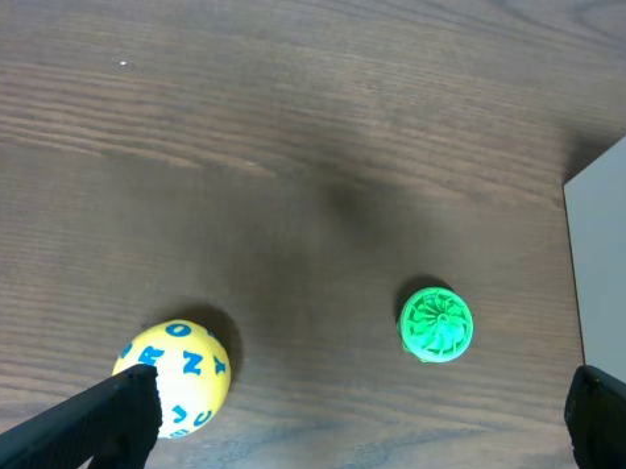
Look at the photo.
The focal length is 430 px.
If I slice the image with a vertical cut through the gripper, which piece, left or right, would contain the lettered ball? left
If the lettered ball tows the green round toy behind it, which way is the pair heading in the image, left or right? left
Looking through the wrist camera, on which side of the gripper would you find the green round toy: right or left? right
